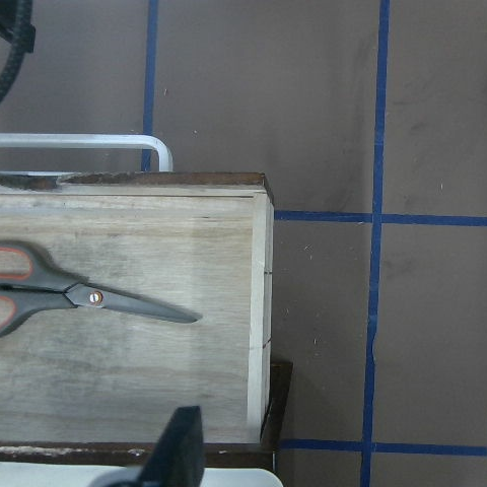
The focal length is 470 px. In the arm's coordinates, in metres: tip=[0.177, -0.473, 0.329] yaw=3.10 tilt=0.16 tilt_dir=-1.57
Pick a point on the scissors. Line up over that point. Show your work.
Scissors: at (26, 283)
Spot straight below the gripper: (325, 318)
Gap right in the picture ≈ -0.229 m
Gap up in the picture ≈ 0.046 m
Picture right, in the arm's axes = (cos(yaw), sin(yaw)) = (cos(3.10), sin(3.10)) = (-0.999, 0.042)
Picture up, in the arm's axes = (-sin(yaw), cos(yaw)) = (-0.042, -0.999)
Move = gap right × picture right + gap up × picture up = -0.229 × (-0.999, 0.042) + 0.046 × (-0.042, -0.999) = (0.227, -0.056) m
Goal = tip + move = (0.177, -0.473) + (0.227, -0.056) = (0.404, -0.529) m
Length of the move = √(0.227² + (-0.056)²) = 0.234 m
Lined up already (within 0.02 m)? 0.234 ≥ 0.02, so no
